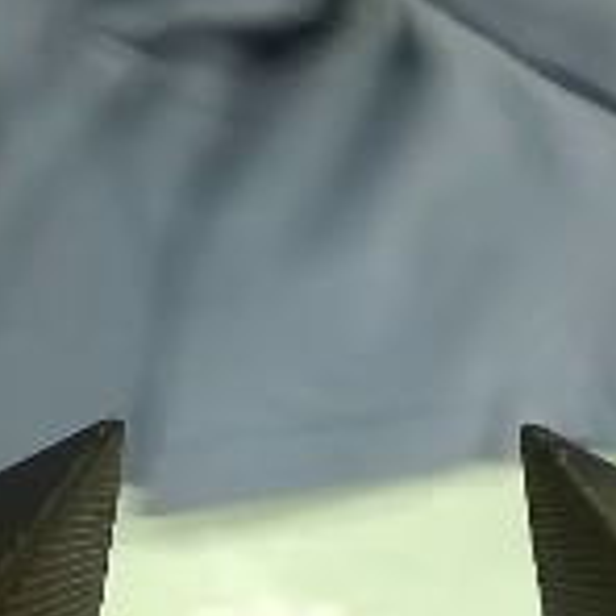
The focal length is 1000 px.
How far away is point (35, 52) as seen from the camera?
0.805 feet

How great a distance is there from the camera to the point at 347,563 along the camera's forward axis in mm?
328

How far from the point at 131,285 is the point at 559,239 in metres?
0.15

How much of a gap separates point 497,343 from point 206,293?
0.11 m

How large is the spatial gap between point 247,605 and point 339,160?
0.14 m

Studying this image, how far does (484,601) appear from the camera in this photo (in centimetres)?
35.8

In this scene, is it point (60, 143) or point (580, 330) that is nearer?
point (60, 143)

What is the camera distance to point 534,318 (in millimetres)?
337

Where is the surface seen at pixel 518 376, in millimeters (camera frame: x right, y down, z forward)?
(72, 23, 340)

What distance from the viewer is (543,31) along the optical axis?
31.0 cm

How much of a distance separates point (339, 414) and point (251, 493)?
1.42 inches

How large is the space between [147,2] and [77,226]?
60mm

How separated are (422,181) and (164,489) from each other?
12.0cm

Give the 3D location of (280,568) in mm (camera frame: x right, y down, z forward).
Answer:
(-9, 82, 316)

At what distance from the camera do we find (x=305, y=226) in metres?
0.29

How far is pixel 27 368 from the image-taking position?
265mm

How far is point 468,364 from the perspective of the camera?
32.9 centimetres

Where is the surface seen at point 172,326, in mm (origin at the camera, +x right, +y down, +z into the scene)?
(-38, 5, 280)

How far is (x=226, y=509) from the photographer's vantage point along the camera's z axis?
30.3 cm
